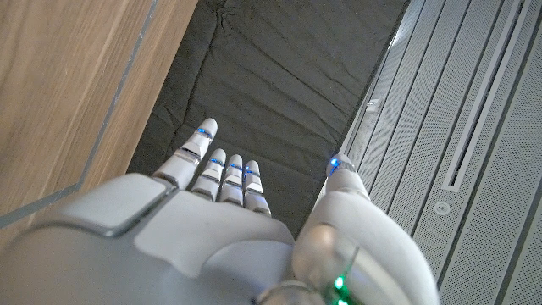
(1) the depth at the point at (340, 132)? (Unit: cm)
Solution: around 100.3cm
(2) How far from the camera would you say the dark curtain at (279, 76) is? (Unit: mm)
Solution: around 823mm
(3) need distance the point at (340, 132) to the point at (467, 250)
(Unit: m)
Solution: around 0.859m
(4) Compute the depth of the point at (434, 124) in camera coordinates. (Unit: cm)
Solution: around 134.0cm
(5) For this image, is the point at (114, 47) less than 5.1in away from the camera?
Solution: nope
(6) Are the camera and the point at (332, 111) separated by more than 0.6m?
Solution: yep
